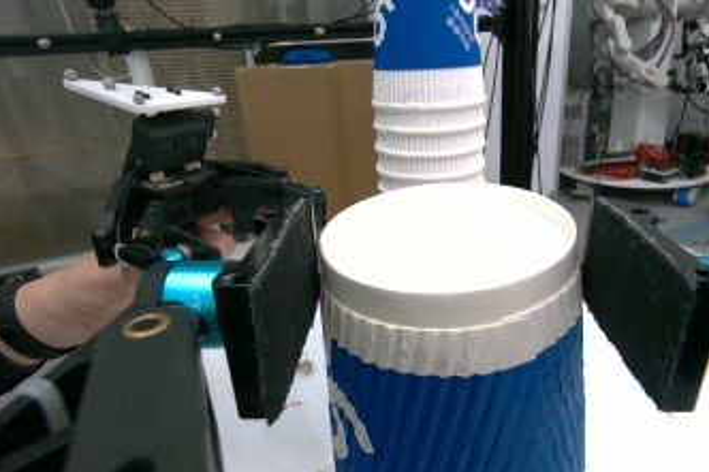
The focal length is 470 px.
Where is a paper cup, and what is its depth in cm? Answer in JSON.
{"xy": [449, 304], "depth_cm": 7.8}
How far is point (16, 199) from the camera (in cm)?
211.7
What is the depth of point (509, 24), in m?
1.341
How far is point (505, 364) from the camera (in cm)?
8.2
